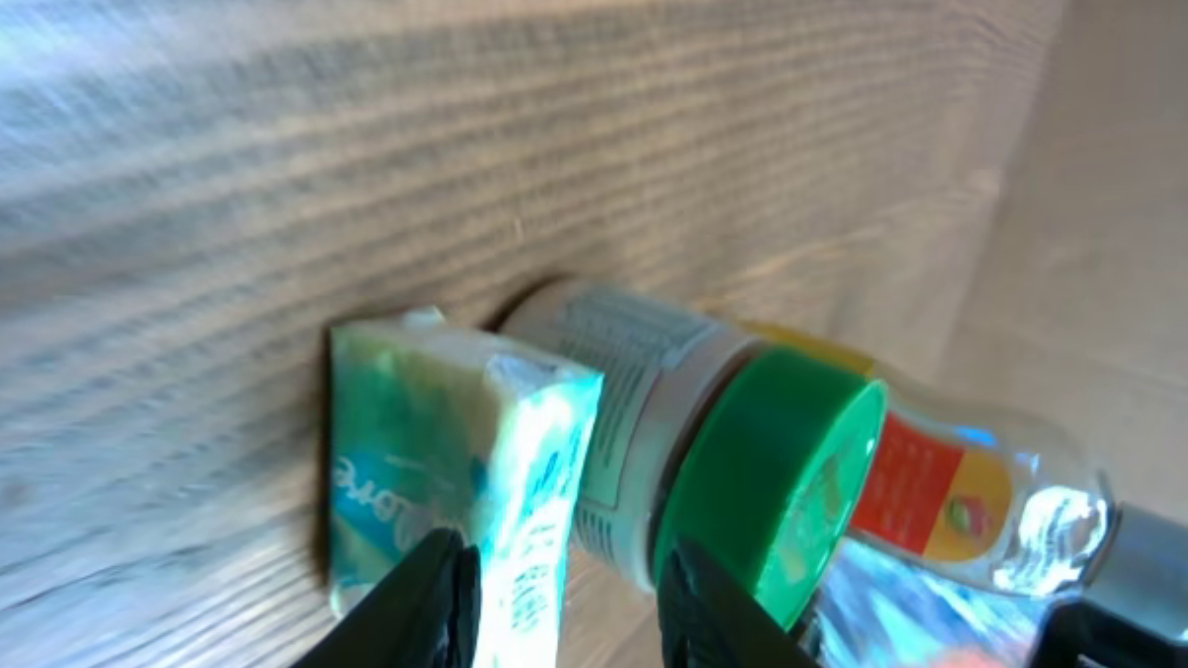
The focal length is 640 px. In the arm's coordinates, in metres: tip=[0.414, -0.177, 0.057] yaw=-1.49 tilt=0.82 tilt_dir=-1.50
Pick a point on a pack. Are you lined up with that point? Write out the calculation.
Pack: at (452, 454)
Going straight down, the gripper lands at: (433, 476)
Error right in the image ≈ 0.003 m
Error up in the image ≈ 0.004 m
Image right, in the arm's axes = (cos(yaw), sin(yaw)) = (cos(-1.49), sin(-1.49)) = (0.081, -0.997)
Image up, in the arm's axes = (-sin(yaw), cos(yaw)) = (0.997, 0.081)
Move = error right × image right + error up × image up = 0.003 × (0.081, -0.997) + 0.004 × (0.997, 0.081) = (0.004, -0.003) m
Goal = tip + move = (0.414, -0.177) + (0.004, -0.003) = (0.418, -0.180) m
Distance to move = √(0.004² + (-0.003)²) = 0.005 m
Lined up (within 0.02 m)? 0.005 < 0.02, so yes
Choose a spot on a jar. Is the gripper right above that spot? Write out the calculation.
Jar: at (718, 481)
Going straight down, the gripper lands at: (433, 476)
Error right in the image ≈ 0.041 m
Error up in the image ≈ -0.006 m
Image right, in the arm's axes = (cos(yaw), sin(yaw)) = (cos(-1.49), sin(-1.49)) = (0.081, -0.997)
Image up, in the arm's axes = (-sin(yaw), cos(yaw)) = (0.997, 0.081)
Move = error right × image right + error up × image up = 0.041 × (0.081, -0.997) + (-0.006) × (0.997, 0.081) = (-0.003, -0.041) m
Goal = tip + move = (0.414, -0.177) + (-0.003, -0.041) = (0.411, -0.218) m
Distance to move = √((-0.003)² + (-0.041)²) = 0.041 m
Lined up (within 0.02 m)? 0.041 ≥ 0.02, so no
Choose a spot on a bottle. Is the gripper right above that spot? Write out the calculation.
Bottle: at (952, 503)
Going straight down, the gripper lands at: (433, 476)
Error right in the image ≈ 0.141 m
Error up in the image ≈ -0.058 m
Image right, in the arm's axes = (cos(yaw), sin(yaw)) = (cos(-1.49), sin(-1.49)) = (0.081, -0.997)
Image up, in the arm's axes = (-sin(yaw), cos(yaw)) = (0.997, 0.081)
Move = error right × image right + error up × image up = 0.141 × (0.081, -0.997) + (-0.058) × (0.997, 0.081) = (-0.046, -0.145) m
Goal = tip + move = (0.414, -0.177) + (-0.046, -0.145) = (0.368, -0.322) m
Distance to move = √((-0.046)² + (-0.145)²) = 0.152 m
Lined up (within 0.02 m)? 0.152 ≥ 0.02, so no
